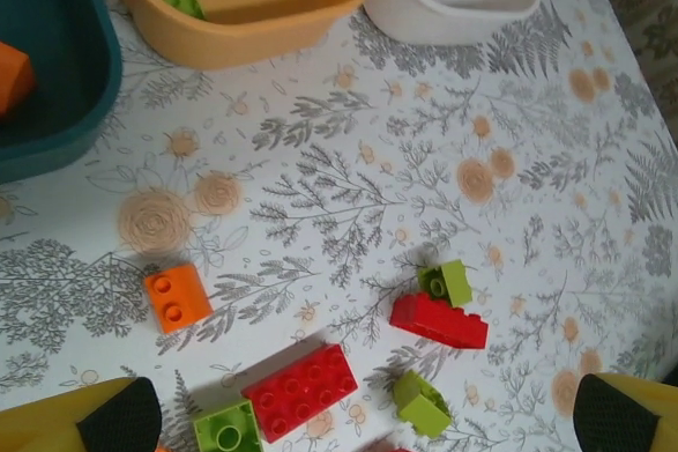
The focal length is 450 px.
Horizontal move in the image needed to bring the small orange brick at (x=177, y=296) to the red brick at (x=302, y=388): right.
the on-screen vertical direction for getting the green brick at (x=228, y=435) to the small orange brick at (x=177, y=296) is up
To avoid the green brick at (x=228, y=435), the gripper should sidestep right.
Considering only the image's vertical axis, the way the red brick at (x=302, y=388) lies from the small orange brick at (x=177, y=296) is down.
